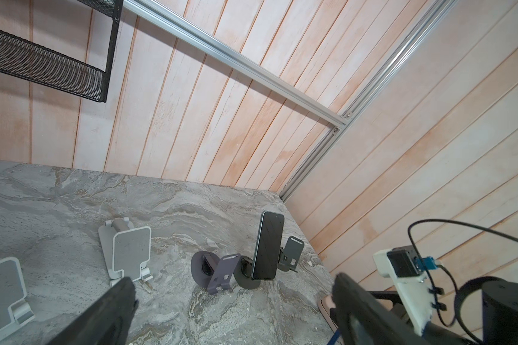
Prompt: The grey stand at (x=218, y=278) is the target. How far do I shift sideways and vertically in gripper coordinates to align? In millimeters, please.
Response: left: 27 millimeters, down: 284 millimeters

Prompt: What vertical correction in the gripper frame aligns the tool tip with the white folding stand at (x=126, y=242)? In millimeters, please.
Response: down: 174 millimeters

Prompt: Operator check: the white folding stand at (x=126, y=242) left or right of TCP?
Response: left

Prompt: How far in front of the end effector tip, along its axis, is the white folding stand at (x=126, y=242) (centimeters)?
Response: 20.5 centimeters

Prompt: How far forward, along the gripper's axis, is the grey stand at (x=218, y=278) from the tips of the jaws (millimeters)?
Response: 219 millimeters

